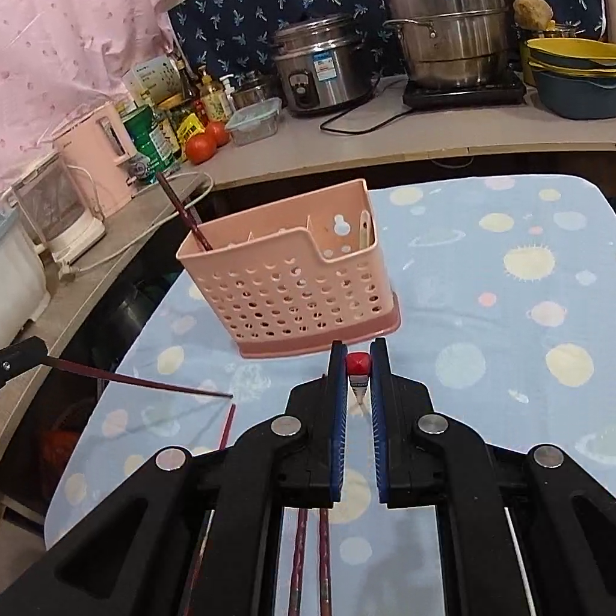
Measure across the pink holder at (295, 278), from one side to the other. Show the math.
True size ≈ 16.0 cm
Opposite edges: (267, 204), (307, 353)
Apparent size = √((307 - 267)² + (353 - 204)²) = 154 px
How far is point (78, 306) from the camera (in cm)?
46.7
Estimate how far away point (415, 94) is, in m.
0.780
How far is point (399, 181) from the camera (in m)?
0.693
